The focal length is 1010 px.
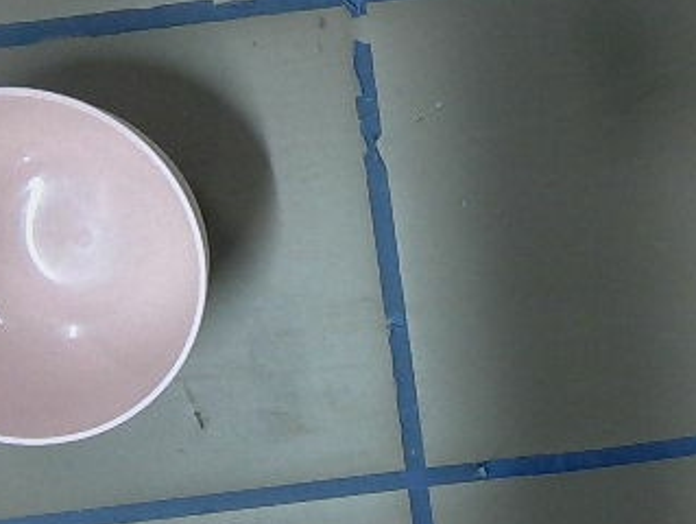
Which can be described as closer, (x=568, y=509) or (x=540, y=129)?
(x=540, y=129)

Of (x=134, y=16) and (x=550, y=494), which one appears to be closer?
(x=134, y=16)

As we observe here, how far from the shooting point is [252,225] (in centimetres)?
48.8

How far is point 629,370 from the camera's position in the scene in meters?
0.485

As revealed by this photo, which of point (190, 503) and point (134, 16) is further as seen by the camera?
point (190, 503)

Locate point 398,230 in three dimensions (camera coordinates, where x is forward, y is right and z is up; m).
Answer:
(0.481, 0.024, 0.015)

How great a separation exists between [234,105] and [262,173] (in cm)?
3.4

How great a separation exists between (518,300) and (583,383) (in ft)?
0.174

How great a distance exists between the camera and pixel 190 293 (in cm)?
46.9

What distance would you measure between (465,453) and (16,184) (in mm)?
246

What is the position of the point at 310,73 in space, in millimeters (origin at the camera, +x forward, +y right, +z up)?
(469, -17, 87)

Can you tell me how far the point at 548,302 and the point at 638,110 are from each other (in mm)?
101

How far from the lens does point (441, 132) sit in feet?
1.537

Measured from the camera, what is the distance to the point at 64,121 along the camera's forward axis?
44.2cm

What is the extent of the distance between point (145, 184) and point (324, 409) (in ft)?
0.452

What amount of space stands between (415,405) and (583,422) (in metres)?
0.083

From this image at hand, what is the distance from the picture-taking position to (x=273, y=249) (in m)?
0.489

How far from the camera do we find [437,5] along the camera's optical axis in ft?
1.495

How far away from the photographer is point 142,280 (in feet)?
1.596

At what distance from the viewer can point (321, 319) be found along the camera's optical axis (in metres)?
0.495

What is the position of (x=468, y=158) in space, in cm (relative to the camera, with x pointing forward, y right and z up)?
(47.0, 5.6, 4.9)
